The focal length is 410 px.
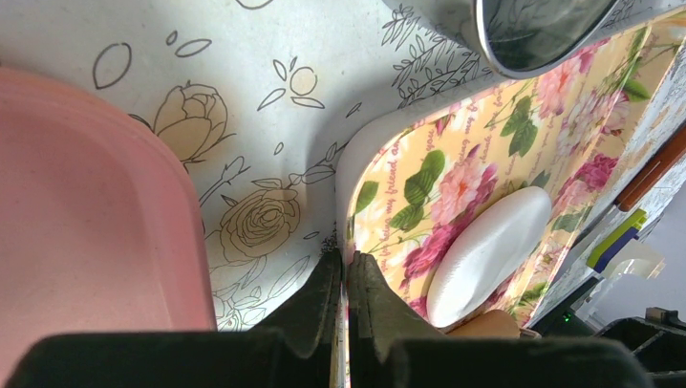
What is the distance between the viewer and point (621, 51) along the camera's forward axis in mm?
201

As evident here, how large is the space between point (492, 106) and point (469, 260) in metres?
0.078

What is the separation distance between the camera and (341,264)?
0.414 feet

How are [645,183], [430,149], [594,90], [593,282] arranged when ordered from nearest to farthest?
[430,149]
[594,90]
[645,183]
[593,282]

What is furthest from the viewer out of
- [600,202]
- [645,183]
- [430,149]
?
[645,183]

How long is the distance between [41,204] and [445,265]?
16.4cm

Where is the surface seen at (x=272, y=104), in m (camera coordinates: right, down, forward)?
(-0.017, -0.022, 0.102)

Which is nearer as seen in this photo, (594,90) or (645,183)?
(594,90)

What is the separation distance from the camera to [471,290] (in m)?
0.220

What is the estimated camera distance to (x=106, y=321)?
0.345 ft

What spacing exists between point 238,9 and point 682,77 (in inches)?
13.87

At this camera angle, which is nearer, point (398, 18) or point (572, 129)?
point (398, 18)

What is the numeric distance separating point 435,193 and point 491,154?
0.033m

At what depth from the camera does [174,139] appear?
9.2cm

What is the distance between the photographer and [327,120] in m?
0.116

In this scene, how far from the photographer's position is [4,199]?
7.6 centimetres

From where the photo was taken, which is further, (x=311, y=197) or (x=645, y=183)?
(x=645, y=183)

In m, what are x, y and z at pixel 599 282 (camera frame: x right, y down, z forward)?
(0.390, 0.134, 0.602)

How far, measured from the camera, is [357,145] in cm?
12.2

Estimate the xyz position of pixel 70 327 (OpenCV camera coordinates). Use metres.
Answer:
(-0.066, 0.032, 0.100)

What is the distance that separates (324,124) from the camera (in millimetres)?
116

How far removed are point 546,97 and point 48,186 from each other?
181 mm

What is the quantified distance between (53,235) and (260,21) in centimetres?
6.2
